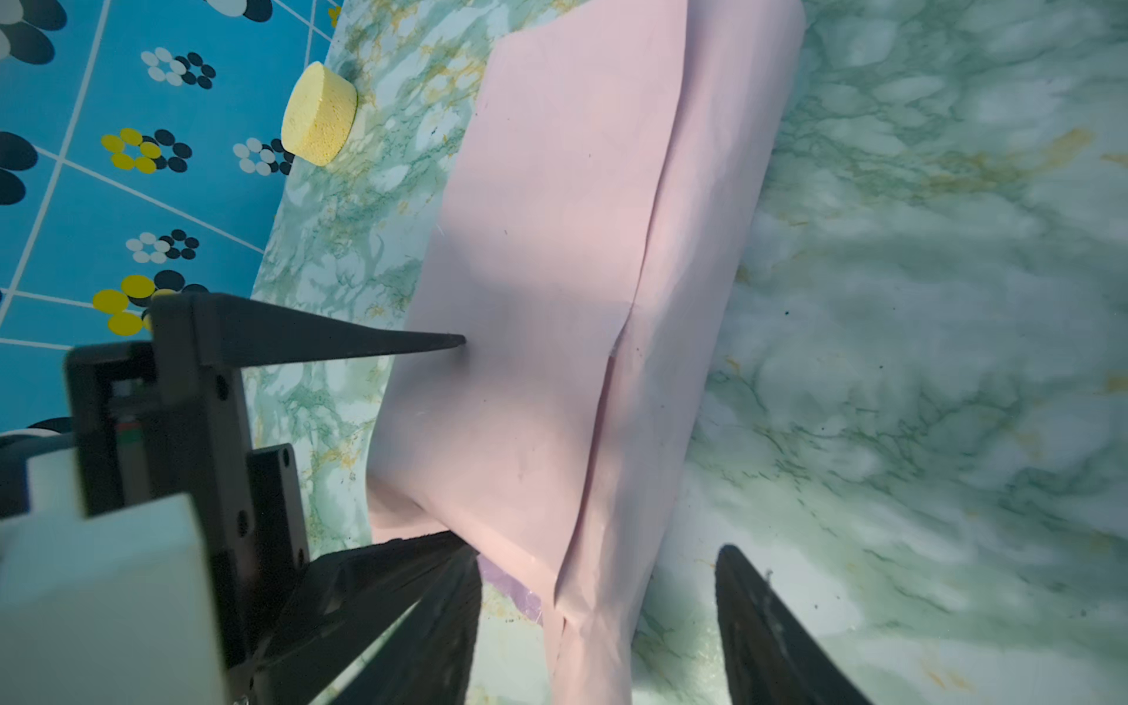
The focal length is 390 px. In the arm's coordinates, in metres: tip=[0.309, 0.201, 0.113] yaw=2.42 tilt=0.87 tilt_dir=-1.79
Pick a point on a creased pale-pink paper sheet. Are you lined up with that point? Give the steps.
Creased pale-pink paper sheet: at (499, 486)
Going straight down, the gripper lands at: (704, 515)
Error right in the image ≈ -0.053 m
Error up in the image ≈ 0.015 m
Image right, in the arm's axes = (cos(yaw), sin(yaw)) = (cos(2.42), sin(2.42)) = (-0.751, 0.661)
Image up, in the arm's axes = (-sin(yaw), cos(yaw)) = (-0.661, -0.751)
Move = error right × image right + error up × image up = -0.053 × (-0.751, 0.661) + 0.015 × (-0.661, -0.751) = (0.030, -0.046) m
New position = tip + move = (0.309, 0.201) + (0.030, -0.046) = (0.339, 0.155) m
Length of the move = √(0.030² + (-0.046)²) = 0.055 m
Lined up (within 0.02 m)? 0.055 ≥ 0.02, so no
